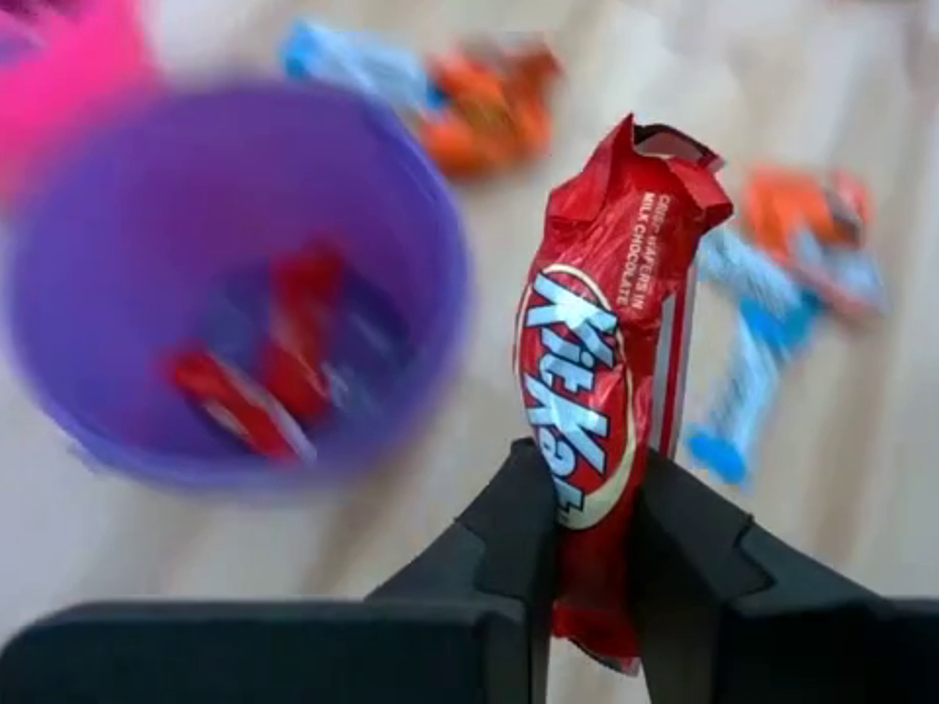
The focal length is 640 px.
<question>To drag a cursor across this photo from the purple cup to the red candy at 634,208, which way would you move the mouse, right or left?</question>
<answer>Right</answer>
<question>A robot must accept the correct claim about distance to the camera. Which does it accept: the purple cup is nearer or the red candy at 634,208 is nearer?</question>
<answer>The red candy is nearer</answer>
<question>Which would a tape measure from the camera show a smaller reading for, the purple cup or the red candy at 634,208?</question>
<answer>The red candy</answer>
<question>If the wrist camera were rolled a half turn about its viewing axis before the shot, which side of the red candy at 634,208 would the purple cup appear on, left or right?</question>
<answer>Right</answer>
